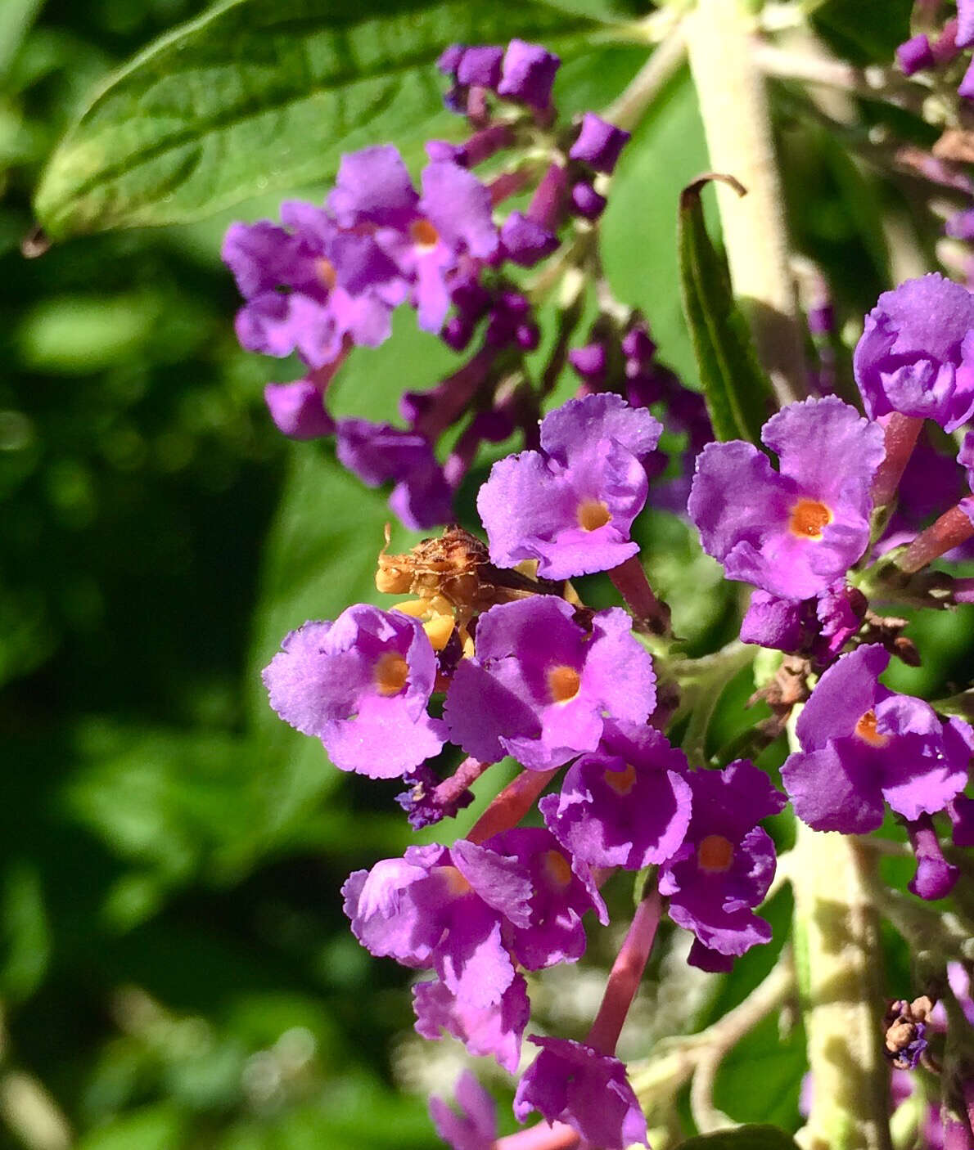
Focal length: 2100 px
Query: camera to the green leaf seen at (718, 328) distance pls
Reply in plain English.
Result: Seen from the camera, the green leaf seen at (718, 328) lies at a depth of 106 millimeters.
